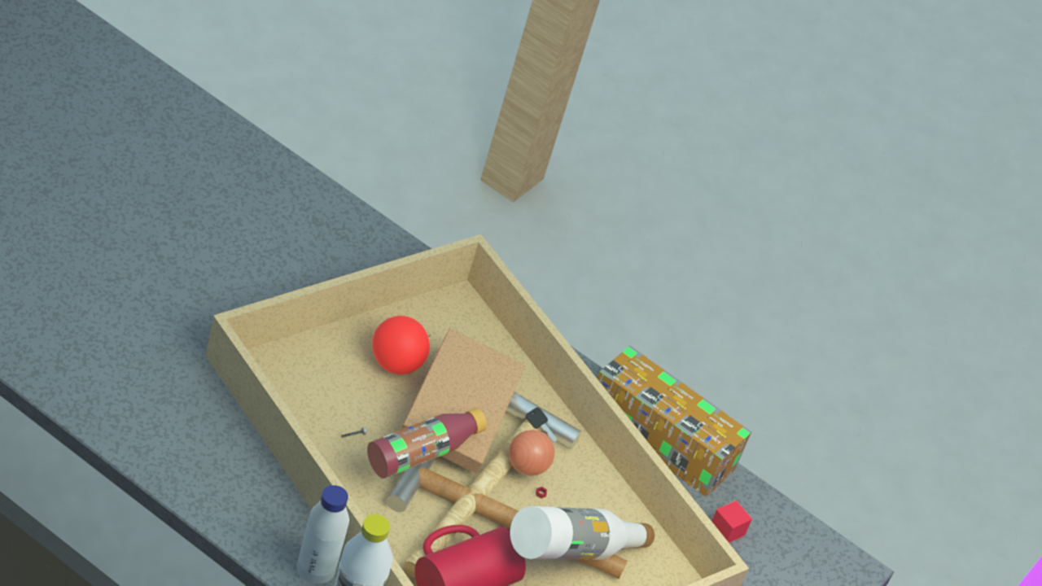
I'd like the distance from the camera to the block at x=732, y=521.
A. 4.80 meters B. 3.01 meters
B
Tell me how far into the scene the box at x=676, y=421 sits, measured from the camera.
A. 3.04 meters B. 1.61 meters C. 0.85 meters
A
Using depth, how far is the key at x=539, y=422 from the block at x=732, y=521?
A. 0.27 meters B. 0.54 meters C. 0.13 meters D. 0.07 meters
A
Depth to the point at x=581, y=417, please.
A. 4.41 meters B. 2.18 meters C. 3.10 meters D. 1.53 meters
C
